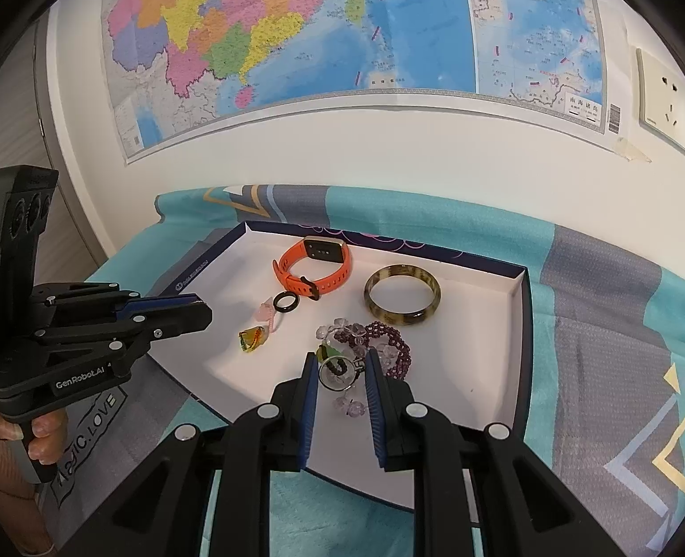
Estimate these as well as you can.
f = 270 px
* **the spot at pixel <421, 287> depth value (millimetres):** 223
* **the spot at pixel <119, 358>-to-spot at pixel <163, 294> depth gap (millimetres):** 134
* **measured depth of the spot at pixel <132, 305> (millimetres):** 130
